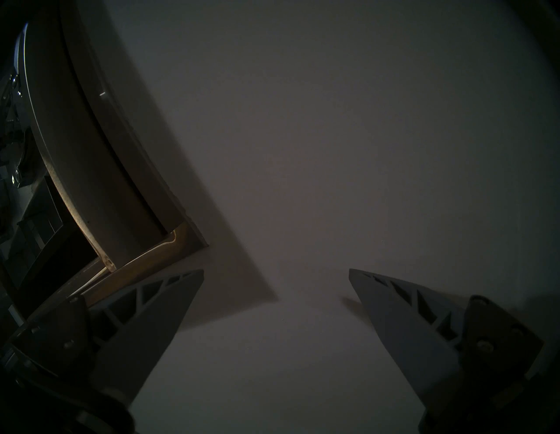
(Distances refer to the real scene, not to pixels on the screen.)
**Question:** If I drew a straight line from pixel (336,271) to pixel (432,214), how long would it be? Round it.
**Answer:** 9 cm.

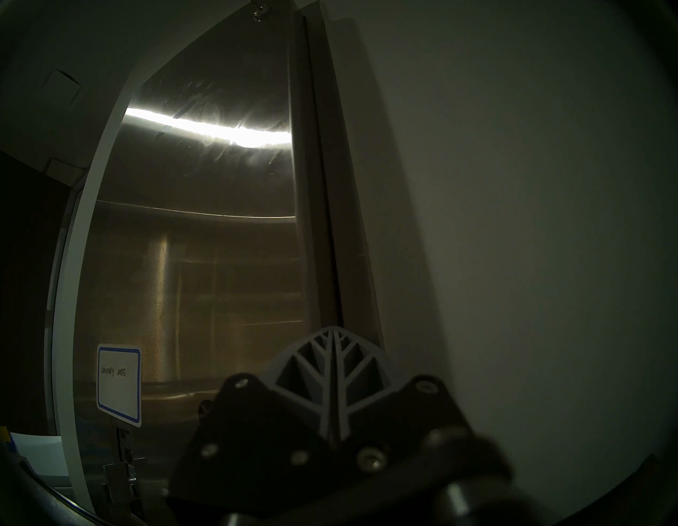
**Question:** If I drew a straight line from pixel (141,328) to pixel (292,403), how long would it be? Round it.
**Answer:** 18 cm.

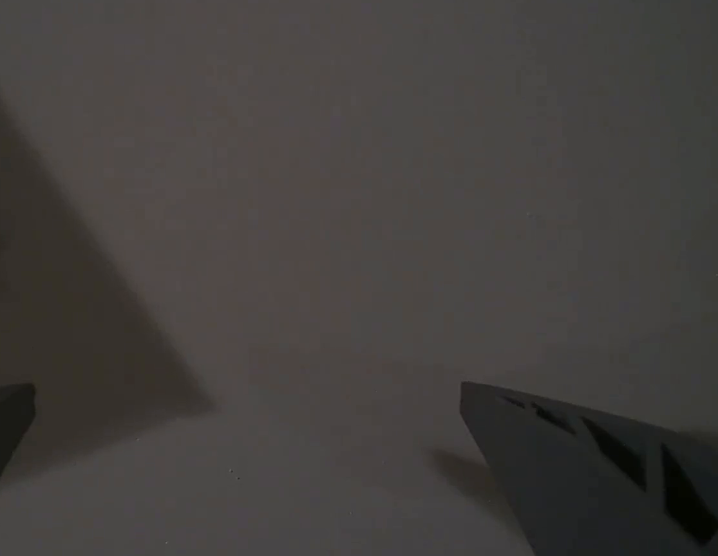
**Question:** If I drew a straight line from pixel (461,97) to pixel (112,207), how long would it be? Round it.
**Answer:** 9 cm.

